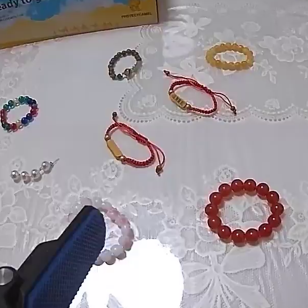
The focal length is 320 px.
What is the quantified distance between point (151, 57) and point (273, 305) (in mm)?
380

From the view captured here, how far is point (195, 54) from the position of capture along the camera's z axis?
0.47m

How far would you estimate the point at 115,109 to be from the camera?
420mm

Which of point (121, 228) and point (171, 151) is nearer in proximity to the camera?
point (121, 228)

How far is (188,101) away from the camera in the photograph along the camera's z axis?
40.8cm

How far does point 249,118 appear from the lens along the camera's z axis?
14.83 inches

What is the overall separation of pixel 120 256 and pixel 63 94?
0.26 m

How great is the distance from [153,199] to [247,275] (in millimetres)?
124

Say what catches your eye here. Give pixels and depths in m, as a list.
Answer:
- open blue box (73, 6): 0.498 m

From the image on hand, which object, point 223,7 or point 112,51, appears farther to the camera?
point 223,7

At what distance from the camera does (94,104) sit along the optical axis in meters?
0.43

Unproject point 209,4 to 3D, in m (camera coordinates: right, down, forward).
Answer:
(0.096, -0.286, 0.555)

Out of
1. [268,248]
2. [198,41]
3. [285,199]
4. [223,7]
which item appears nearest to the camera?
[268,248]

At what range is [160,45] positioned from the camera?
1.611 feet

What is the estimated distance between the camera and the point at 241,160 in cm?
34.4

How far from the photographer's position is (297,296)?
0.810ft

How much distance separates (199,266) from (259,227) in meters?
0.07

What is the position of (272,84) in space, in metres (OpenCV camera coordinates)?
(0.162, -0.095, 0.407)
